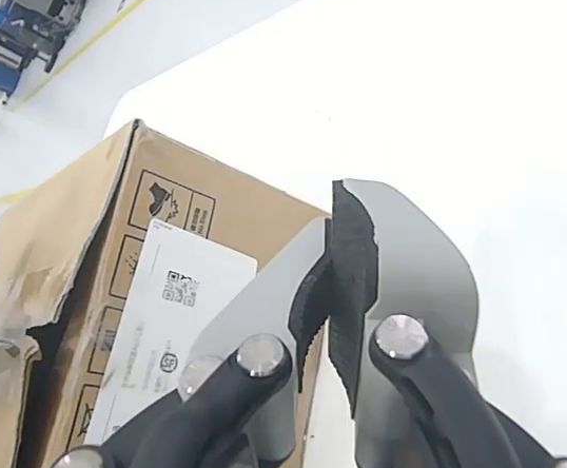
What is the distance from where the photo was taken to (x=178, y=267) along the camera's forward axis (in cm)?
29.8

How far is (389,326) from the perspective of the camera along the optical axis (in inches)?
3.39

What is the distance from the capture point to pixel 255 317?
0.10m

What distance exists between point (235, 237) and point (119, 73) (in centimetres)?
334.9

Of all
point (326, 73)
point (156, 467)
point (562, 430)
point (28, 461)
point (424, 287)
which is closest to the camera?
point (156, 467)

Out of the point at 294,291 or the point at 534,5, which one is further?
the point at 534,5

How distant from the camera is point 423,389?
7.7 centimetres

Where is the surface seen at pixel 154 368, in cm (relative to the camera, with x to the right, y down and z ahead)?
(-7.0, 7.1, 28.3)

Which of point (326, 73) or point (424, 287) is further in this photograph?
point (326, 73)

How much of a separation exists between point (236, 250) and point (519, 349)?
0.571ft

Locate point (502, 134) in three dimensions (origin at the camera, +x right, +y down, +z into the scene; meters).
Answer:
(0.129, -0.060, 0.287)

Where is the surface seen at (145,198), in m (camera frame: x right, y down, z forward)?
(-0.076, -0.020, 0.289)

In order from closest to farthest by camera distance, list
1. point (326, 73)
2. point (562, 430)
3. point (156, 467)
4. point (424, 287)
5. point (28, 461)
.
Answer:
1. point (156, 467)
2. point (424, 287)
3. point (562, 430)
4. point (28, 461)
5. point (326, 73)

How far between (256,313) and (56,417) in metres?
0.20

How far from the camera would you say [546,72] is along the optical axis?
0.27 meters

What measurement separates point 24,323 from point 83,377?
0.07 meters

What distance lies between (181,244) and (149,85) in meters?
0.62

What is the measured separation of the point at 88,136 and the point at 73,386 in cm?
343.8

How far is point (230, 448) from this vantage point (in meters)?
0.08

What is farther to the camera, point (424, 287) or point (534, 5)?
point (534, 5)

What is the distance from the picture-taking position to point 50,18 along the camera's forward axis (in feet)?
16.86

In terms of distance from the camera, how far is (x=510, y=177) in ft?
0.90

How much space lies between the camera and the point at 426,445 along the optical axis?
76 mm
